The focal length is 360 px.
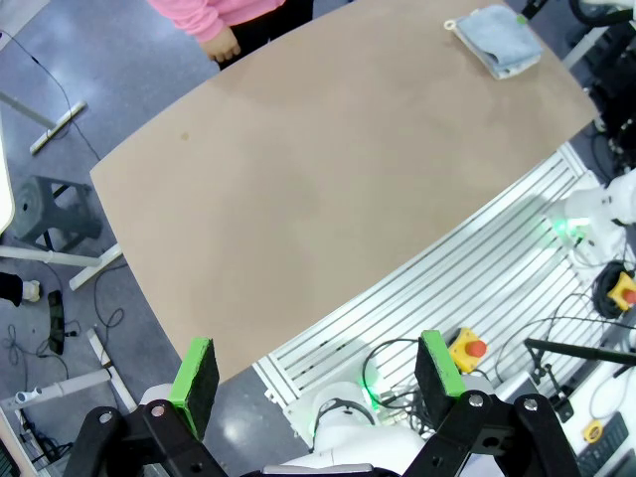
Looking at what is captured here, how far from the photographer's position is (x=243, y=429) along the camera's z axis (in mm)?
1551

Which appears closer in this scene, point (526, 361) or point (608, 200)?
point (608, 200)

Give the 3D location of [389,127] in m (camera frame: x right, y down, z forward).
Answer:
(0.153, -0.250, 0.729)

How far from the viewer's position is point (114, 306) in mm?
1623

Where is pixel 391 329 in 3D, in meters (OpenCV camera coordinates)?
(0.172, 0.194, 0.813)

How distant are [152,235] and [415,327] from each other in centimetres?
63.1

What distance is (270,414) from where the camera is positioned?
155.5 cm

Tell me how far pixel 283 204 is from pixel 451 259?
1.373 ft

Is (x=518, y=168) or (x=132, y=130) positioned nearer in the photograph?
(x=518, y=168)

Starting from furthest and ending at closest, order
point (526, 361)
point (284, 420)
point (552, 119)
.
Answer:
point (284, 420) > point (526, 361) > point (552, 119)

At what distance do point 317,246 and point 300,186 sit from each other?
128 mm

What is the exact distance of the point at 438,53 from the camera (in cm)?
74.6

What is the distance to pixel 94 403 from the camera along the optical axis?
156.4 cm

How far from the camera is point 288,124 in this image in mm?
742

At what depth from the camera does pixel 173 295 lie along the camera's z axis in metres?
0.712

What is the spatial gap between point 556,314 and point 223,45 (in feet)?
3.562

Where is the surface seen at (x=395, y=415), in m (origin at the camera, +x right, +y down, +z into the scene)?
(0.172, 0.375, 0.724)

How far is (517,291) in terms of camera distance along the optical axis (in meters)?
0.806

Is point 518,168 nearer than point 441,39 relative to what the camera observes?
Yes

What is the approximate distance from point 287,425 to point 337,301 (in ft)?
3.731

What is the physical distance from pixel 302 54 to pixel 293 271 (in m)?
0.501

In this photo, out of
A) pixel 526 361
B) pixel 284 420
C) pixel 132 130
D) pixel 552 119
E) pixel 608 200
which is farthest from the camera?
pixel 132 130

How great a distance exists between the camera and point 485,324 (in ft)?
2.630
